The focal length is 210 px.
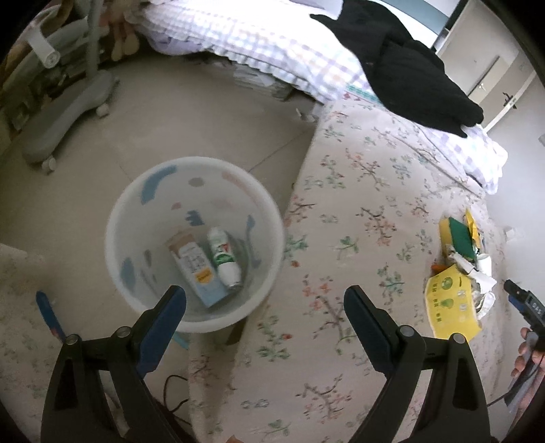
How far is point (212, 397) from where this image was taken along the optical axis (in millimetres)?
181

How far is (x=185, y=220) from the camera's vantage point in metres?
0.332

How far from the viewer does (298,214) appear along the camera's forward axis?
0.226 metres

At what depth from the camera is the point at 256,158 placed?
64.2cm

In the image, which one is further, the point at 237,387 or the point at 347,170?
the point at 347,170

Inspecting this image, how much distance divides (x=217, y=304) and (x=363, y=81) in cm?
54.2

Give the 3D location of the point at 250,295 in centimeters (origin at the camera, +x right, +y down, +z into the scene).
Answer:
(-1.6, 6.4, 19.7)

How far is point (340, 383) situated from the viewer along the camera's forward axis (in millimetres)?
152

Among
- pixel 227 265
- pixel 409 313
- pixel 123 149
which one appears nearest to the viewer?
pixel 409 313

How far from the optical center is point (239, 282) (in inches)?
12.15

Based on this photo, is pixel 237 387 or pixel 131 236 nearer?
pixel 237 387

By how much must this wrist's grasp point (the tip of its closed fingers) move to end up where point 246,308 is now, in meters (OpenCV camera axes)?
(-0.018, 0.038, 0.053)

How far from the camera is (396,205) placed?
9.84 inches

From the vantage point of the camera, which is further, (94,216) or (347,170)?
(94,216)

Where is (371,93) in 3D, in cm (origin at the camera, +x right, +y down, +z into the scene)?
(23.4, -30.5, 35.0)

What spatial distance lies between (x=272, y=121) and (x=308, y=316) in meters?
0.747

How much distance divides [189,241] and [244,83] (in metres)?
0.806

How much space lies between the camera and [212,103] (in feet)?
2.323

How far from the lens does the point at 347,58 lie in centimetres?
34.1

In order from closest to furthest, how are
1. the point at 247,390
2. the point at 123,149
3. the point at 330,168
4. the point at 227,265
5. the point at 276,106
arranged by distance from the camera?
the point at 247,390
the point at 330,168
the point at 227,265
the point at 123,149
the point at 276,106

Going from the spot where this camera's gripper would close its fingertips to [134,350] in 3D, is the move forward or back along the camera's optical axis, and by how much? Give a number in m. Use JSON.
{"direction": "back", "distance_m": 0.075}

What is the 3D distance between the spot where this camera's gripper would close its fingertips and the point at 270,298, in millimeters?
63

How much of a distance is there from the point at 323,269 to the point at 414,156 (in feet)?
1.064

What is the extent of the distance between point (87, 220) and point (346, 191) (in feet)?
2.154

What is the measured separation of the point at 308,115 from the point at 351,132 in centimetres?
59.7

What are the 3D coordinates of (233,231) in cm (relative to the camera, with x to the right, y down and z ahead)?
(-5.6, 0.3, 34.3)

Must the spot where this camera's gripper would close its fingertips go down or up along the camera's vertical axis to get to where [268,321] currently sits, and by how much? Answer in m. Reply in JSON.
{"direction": "down", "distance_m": 0.046}
